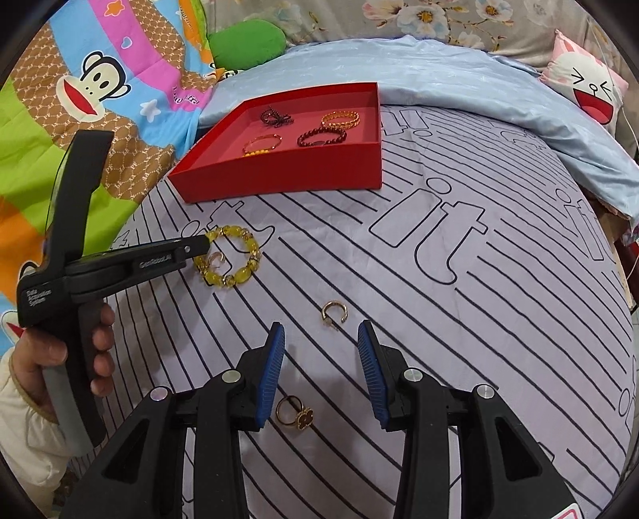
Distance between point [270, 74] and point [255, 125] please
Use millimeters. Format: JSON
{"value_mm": 306}
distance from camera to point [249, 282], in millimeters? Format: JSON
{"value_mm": 192}
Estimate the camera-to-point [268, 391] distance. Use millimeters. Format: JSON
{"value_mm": 78}
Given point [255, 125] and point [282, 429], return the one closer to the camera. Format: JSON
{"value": "point [282, 429]"}
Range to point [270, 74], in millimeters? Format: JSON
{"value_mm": 518}
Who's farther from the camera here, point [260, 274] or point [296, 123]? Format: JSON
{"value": "point [296, 123]"}
